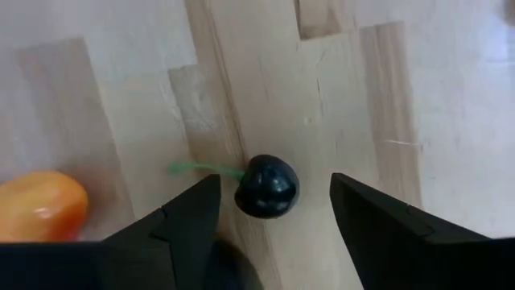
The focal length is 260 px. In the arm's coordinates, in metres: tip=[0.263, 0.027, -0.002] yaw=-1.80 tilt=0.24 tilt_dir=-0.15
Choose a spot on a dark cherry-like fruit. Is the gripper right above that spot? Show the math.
Dark cherry-like fruit: pixel (267, 187)
Going straight down, the gripper lands at: (281, 188)
Offset right in the picture: about -0.006 m
Offset up in the picture: about 0.003 m
Picture right, in the arm's axes = (cos(yaw), sin(yaw)) = (cos(-1.80), sin(-1.80)) = (-0.227, -0.974)
Picture up, in the arm's axes = (-sin(yaw), cos(yaw)) = (0.974, -0.227)
Move = offset right * picture right + offset up * picture up = -0.006 * (-0.227, -0.974) + 0.003 * (0.974, -0.227) = (0.004, 0.005) m
New position = tip + move = (0.263, 0.027) + (0.004, 0.005) = (0.267, 0.032) m
Length of the move = sqrt(0.004^2 + 0.005^2) = 0.006 m
Lined up (within 0.02 m)? 0.006 < 0.02, so yes
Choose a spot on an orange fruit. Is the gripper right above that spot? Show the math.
Orange fruit: pixel (40, 205)
Going straight down, the gripper lands at: (281, 188)
Offset right in the picture: about -0.088 m
Offset up in the picture: about -0.002 m
Picture right, in the arm's axes = (cos(yaw), sin(yaw)) = (cos(-1.80), sin(-1.80)) = (-0.227, -0.974)
Picture up, in the arm's axes = (-sin(yaw), cos(yaw)) = (0.974, -0.227)
Move = offset right * picture right + offset up * picture up = -0.088 * (-0.227, -0.974) + (-0.002) * (0.974, -0.227) = (0.018, 0.086) m
New position = tip + move = (0.263, 0.027) + (0.018, 0.086) = (0.281, 0.113) m
Length of the move = sqrt(0.018^2 + 0.086^2) = 0.088 m
Lined up (within 0.02 m)? 0.088 >= 0.02, so no
